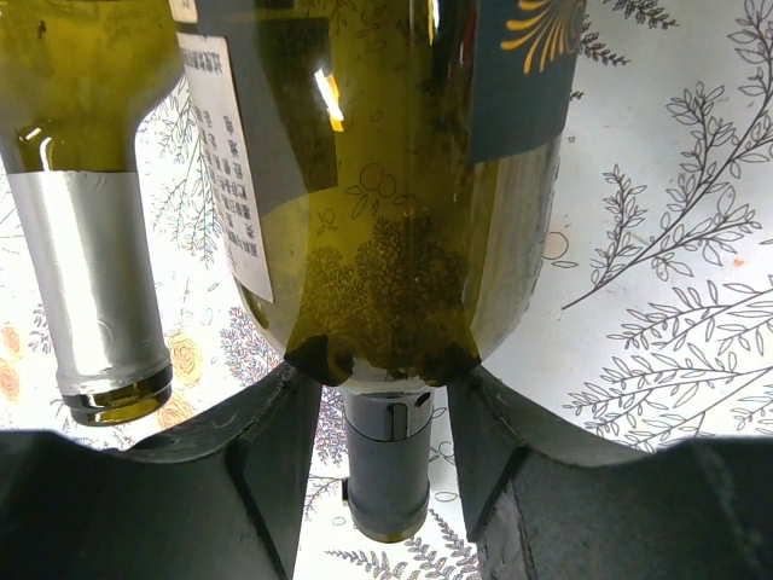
Question: Interpolating halfway from the wine bottle at (87, 65) toward the black label at (527, 39), is the new point to the right or left of where you started?
Answer: right

Question: If the picture were reflected across its vertical centre line, is the black label at (527, 39) then to the left or right of the wine bottle at (87, 65)?
Answer: left

Question: With one ping from a sonar on the camera, would it pick up the echo off the wine bottle at (87, 65) after the one off the black label at (527, 39)?
Answer: yes

